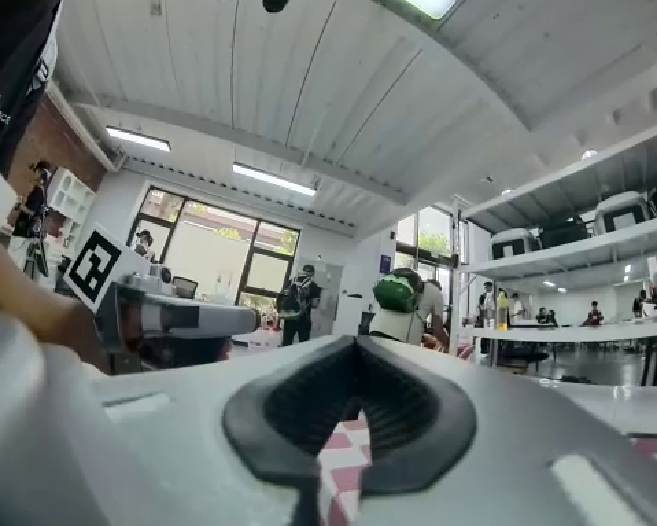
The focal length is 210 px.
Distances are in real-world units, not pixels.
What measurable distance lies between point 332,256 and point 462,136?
11.750 ft

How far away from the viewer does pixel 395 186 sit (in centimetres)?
297.5

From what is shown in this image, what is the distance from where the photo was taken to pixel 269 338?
3.64m

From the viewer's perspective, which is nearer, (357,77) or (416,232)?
(357,77)

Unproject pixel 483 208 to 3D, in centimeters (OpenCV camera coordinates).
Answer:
(114.2, -38.2, 123.6)

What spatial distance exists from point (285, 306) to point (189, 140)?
10.422 ft

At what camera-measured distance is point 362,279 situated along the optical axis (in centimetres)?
492.5

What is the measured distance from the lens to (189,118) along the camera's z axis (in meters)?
2.12

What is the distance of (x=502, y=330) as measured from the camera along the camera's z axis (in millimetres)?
980

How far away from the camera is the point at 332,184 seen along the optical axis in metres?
3.34

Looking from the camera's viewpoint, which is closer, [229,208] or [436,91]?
[436,91]

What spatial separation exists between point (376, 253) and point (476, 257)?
4338 mm

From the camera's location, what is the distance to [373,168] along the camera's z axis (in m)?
2.68

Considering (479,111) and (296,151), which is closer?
(479,111)

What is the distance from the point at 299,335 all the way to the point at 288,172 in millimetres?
2717

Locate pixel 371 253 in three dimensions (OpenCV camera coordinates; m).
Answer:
(1.059, -0.230, 5.089)

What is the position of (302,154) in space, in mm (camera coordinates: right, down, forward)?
(-390, -1478, 2616)

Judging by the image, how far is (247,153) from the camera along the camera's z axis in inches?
113.95

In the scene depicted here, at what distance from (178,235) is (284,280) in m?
2.53

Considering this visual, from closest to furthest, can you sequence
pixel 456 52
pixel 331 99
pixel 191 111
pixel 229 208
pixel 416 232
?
pixel 456 52 < pixel 331 99 < pixel 191 111 < pixel 229 208 < pixel 416 232

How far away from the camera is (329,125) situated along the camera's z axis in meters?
2.06

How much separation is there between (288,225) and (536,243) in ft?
14.74

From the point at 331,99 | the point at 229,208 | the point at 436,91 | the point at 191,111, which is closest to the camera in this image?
the point at 436,91
